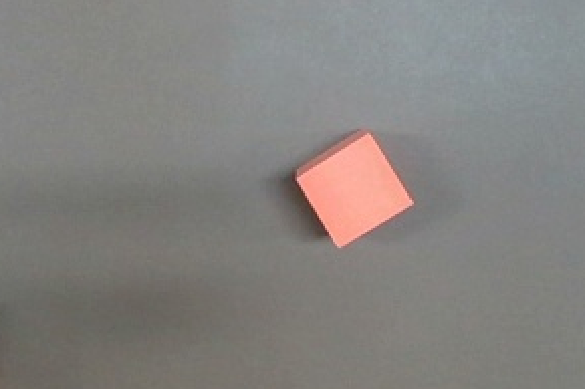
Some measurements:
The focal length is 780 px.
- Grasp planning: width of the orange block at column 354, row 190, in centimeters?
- 6.2 cm
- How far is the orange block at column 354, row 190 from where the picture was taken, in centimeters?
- 55.0 cm
